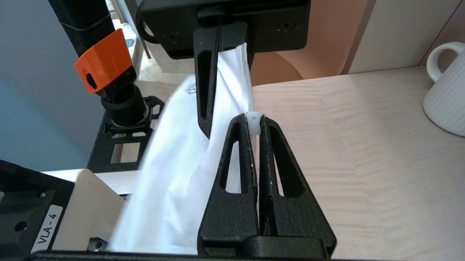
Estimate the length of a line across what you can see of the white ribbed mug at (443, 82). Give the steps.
Real span ~ 12.2 cm
Endpoints: (443, 44), (443, 129)
Apparent span = 129 - 44 = 85 px
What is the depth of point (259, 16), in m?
0.155
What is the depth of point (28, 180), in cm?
20.7
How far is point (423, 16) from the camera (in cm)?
34.3
